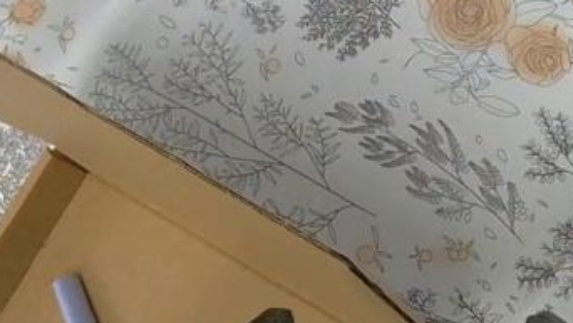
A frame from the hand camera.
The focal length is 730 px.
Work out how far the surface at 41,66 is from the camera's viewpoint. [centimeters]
~41.6 centimeters
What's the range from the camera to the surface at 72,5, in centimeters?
~42.0 centimeters
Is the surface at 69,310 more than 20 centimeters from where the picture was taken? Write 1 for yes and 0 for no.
1
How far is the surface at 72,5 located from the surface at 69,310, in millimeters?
~164 millimeters
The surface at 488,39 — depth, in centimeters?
~34.1 centimeters
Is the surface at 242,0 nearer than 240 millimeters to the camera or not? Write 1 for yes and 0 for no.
0
